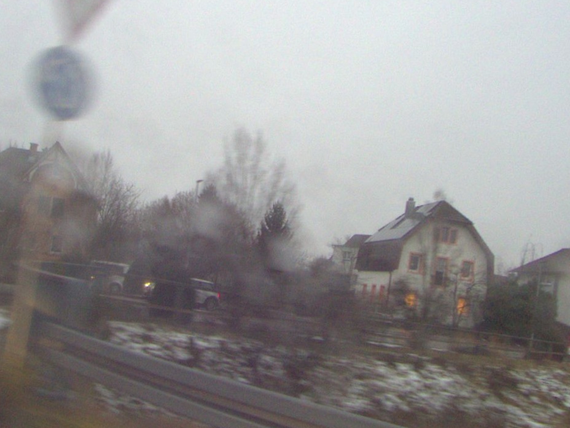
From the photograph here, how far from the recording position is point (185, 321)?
15436 millimetres

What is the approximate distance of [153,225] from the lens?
45.8 meters

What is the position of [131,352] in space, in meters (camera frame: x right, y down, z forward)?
(-3.22, 2.79, 12.28)

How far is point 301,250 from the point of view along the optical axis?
19.5 metres

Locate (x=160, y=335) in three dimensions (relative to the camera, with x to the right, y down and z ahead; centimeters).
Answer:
(-278, 259, 1314)

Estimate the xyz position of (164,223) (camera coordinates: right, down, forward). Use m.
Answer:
(-9.36, 0.69, 46.42)

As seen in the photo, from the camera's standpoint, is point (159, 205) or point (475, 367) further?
point (159, 205)

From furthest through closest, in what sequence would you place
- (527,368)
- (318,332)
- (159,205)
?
(159,205)
(527,368)
(318,332)

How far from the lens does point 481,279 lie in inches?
2084

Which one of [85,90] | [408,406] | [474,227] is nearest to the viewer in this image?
[85,90]

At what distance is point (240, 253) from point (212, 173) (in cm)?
258

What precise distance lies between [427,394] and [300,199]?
669cm

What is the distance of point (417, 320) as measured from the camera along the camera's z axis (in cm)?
2308

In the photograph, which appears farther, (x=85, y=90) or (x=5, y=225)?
(x=5, y=225)

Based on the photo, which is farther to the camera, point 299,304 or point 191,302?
point 191,302

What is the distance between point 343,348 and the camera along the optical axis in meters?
7.89

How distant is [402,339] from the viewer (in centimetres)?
2087

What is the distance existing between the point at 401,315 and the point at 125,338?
503 inches

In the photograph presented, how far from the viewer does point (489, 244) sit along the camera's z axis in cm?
5263

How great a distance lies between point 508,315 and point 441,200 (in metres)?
26.1

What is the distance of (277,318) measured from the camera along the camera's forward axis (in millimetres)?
8107

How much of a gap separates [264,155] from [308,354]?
11.0 metres

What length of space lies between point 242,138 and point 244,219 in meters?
2.38
